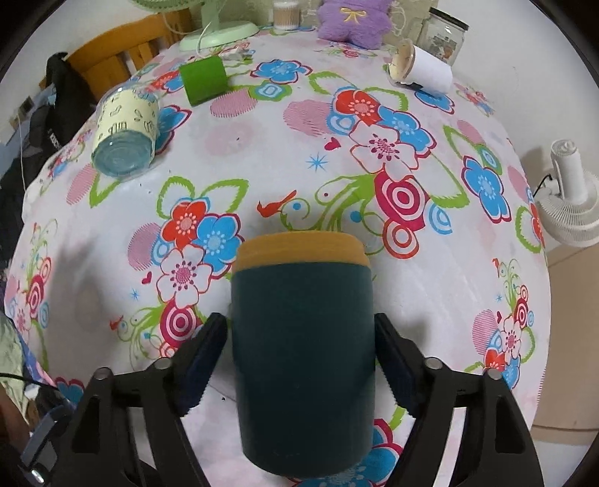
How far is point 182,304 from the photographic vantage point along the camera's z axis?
13.3 cm

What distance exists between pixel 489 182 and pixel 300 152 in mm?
212

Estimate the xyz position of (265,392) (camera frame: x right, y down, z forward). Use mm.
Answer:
(-11, 44, 65)

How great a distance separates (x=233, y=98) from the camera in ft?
0.657

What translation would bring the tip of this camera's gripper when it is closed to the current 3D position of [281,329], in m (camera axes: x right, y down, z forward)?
(-0.006, -0.014, -0.060)

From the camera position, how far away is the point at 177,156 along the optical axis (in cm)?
17.2

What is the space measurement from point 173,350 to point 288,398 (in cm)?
9.8

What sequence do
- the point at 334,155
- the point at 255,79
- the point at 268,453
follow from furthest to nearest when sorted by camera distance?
the point at 255,79
the point at 334,155
the point at 268,453

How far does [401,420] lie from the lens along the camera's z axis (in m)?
0.111

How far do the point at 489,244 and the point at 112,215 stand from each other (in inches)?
13.28

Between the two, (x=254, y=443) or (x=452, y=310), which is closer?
(x=254, y=443)

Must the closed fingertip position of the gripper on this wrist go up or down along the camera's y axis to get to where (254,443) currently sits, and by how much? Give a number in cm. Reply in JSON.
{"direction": "down", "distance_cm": 3.1}

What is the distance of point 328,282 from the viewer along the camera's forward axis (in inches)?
2.91

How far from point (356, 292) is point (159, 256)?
0.135 m

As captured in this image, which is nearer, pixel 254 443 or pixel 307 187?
pixel 254 443

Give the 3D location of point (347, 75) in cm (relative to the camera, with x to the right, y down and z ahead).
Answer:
(6.5, -23.7, 22.8)

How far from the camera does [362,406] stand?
0.069 metres

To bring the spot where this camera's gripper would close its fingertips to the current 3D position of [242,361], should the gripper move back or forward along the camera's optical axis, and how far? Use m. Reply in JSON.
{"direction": "back", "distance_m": 0.055}

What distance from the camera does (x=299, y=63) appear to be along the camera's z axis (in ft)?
0.774

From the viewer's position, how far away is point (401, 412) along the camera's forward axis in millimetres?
113

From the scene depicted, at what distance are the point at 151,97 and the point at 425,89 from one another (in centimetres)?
32.9

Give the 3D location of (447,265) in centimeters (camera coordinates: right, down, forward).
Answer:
(11.2, 0.7, 14.7)

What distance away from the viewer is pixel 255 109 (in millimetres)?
193

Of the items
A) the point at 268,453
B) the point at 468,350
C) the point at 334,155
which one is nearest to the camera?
the point at 268,453

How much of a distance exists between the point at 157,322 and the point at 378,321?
133mm

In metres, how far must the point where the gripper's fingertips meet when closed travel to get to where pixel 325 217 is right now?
0.071

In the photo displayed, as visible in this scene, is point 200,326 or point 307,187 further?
point 307,187
